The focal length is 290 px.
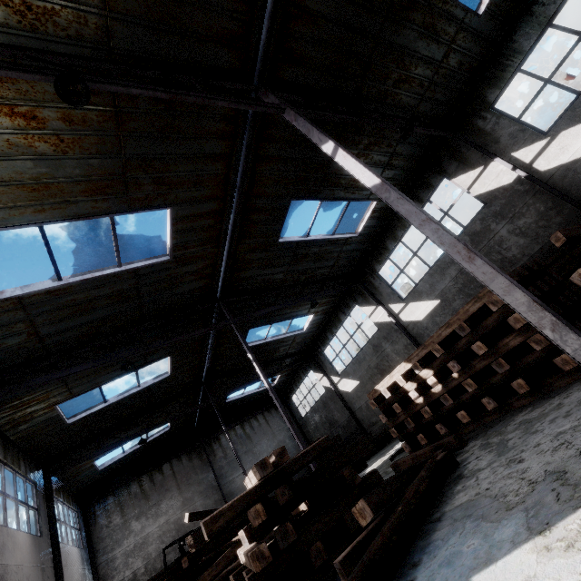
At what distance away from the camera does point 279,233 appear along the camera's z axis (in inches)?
451

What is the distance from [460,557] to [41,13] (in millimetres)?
8686

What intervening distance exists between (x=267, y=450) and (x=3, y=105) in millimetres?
25403

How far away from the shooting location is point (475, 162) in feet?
35.1

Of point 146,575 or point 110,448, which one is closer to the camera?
point 110,448

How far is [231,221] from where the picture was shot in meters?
9.92

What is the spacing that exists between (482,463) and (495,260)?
8.91 m

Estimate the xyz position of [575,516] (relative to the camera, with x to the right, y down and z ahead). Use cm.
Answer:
(212, 169, 217)

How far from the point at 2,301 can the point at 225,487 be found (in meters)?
20.5

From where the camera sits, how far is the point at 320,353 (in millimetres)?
21203

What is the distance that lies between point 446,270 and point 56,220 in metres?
13.3

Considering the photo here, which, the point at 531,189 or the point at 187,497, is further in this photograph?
the point at 187,497

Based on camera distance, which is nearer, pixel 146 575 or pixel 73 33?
pixel 73 33

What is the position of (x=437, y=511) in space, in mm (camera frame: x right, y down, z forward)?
(1962, 2958, 3887)

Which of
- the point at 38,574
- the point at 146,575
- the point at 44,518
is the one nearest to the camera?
the point at 38,574

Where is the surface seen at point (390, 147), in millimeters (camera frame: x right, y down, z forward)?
(3699, -5272, 10711)

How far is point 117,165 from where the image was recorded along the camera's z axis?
654 centimetres

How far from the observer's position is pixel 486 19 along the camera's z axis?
8633 mm

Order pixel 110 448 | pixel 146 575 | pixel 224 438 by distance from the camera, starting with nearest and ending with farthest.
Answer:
pixel 110 448
pixel 146 575
pixel 224 438

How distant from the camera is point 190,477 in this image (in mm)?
21359

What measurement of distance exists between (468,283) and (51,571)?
64.7 feet

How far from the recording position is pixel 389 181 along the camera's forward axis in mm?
12070

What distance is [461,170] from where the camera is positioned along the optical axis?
36.4ft
